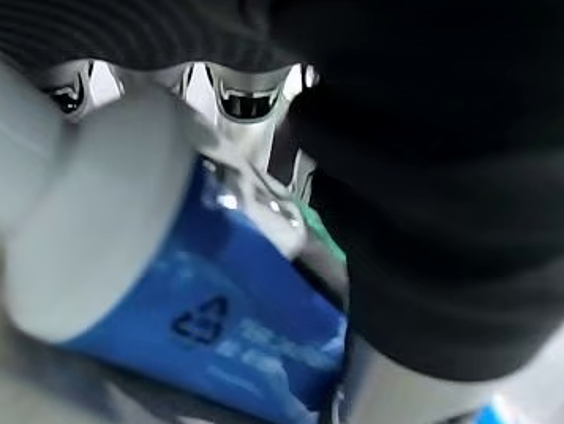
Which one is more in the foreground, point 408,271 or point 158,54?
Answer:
point 408,271
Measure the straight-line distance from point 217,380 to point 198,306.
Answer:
2.0 cm
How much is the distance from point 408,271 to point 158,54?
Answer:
6.1 cm
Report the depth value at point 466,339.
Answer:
7.8 cm
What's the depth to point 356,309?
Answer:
8.4 cm
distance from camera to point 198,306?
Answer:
8.7 cm
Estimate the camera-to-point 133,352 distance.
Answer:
8.7 cm
